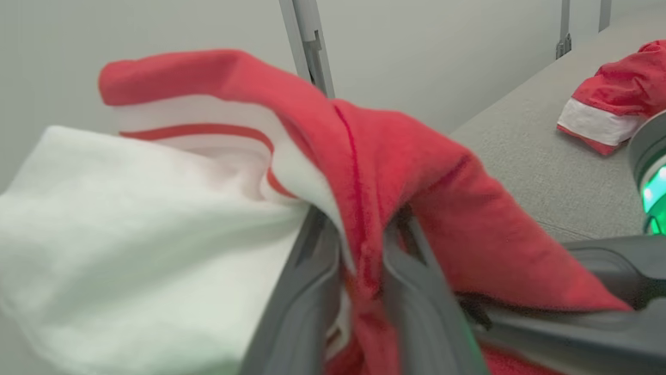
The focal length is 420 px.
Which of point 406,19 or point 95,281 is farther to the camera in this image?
point 406,19

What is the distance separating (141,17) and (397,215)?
1.840ft

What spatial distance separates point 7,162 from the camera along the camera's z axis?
491 millimetres

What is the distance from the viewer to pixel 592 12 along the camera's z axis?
1.42m

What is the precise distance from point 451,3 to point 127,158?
994 millimetres

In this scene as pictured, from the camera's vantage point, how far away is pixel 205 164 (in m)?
0.13

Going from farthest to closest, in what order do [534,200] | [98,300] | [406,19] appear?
[406,19] > [534,200] > [98,300]

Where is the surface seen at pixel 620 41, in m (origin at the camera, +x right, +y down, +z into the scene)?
(0.568, -0.288, 0.762)

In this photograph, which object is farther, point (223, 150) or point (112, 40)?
point (112, 40)

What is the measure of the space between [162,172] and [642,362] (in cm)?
13.4

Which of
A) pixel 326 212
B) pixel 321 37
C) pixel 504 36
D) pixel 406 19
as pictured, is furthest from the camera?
pixel 504 36

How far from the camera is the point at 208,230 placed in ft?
0.38

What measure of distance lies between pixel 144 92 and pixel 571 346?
5.54 inches

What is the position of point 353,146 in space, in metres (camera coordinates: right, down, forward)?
(0.005, -0.009, 0.093)

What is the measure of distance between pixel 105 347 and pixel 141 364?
0.01 metres

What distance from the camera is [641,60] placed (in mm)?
406

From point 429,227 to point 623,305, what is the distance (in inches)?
2.16

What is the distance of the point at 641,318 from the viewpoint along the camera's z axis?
9.8 centimetres

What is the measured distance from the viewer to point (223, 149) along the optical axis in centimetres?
13.2

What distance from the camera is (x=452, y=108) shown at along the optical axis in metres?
1.08

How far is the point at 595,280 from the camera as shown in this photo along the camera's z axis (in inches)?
4.14

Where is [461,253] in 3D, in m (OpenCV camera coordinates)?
(0.033, 0.017, 0.107)

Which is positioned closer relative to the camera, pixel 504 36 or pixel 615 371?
pixel 615 371
